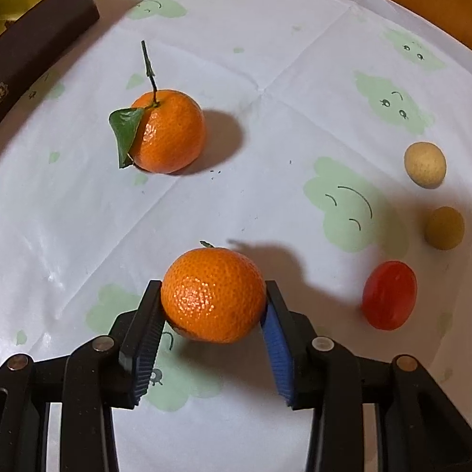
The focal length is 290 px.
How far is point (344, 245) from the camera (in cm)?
13.3
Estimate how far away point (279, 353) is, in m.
0.081
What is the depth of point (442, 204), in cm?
13.8
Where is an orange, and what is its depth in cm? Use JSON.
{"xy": [213, 289], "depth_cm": 9.8}
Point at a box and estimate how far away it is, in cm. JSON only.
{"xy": [34, 19], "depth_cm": 15.2}
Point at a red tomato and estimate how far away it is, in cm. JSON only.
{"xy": [388, 304], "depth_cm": 10.3}
